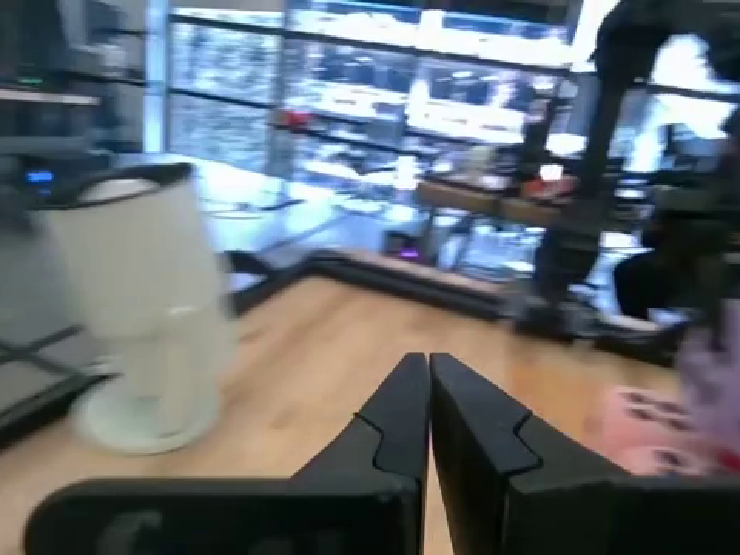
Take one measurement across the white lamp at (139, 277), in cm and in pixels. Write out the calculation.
Actual span ≈ 21.1 cm
Edges: (122, 168), (166, 450)
Span in the image = √((166 - 122)² + (450 - 168)²) = 285 px
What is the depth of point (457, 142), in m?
4.351
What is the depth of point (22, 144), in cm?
306.9
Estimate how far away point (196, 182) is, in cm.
34.4
